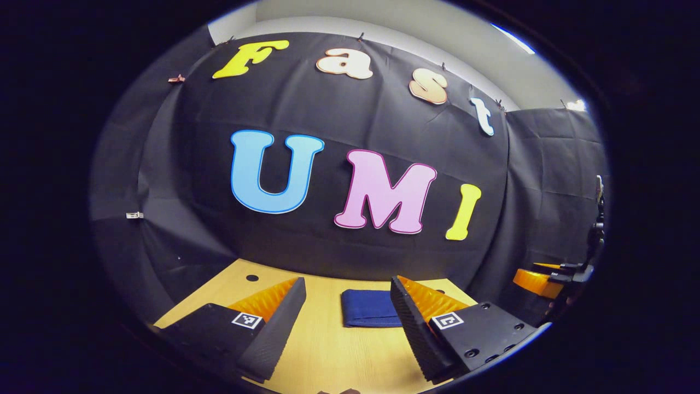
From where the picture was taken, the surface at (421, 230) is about 67.7 centimeters away.
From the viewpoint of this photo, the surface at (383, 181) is 60.9 centimeters away.
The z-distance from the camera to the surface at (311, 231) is 62.8 centimeters.
